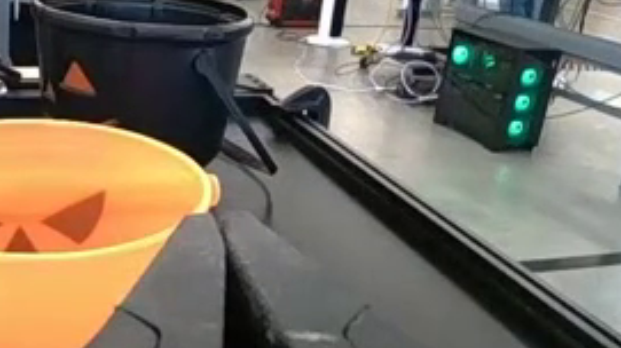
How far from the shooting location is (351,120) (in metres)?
3.760

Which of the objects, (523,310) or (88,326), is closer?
(88,326)

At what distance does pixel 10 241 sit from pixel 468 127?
11.478 feet

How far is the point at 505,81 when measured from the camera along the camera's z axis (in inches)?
139.62

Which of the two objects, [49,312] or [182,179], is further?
[182,179]

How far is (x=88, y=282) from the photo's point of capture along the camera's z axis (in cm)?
24.5

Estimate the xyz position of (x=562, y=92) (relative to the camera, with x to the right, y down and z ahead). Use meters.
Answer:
(1.145, -0.390, 3.810)

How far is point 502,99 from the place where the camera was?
3.566 m

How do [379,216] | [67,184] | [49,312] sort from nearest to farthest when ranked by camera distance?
[49,312], [67,184], [379,216]

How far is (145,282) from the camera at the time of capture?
0.080 m

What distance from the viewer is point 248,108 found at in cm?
77.1

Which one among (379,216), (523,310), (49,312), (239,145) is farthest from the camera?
(239,145)

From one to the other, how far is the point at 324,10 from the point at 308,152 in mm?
4220

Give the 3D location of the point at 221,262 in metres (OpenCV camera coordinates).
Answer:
(-0.011, 0.010, 0.089)

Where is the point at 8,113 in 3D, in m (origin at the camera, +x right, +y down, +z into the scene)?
(-0.292, -0.058, 0.681)

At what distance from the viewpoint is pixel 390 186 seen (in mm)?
621

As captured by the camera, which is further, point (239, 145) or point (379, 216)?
point (239, 145)

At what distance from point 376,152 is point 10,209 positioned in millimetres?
3013

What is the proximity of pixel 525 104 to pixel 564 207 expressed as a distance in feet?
2.138

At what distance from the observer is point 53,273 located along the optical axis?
237 millimetres

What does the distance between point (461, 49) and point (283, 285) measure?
12.385 feet

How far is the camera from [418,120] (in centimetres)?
390.0

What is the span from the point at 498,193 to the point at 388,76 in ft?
4.837
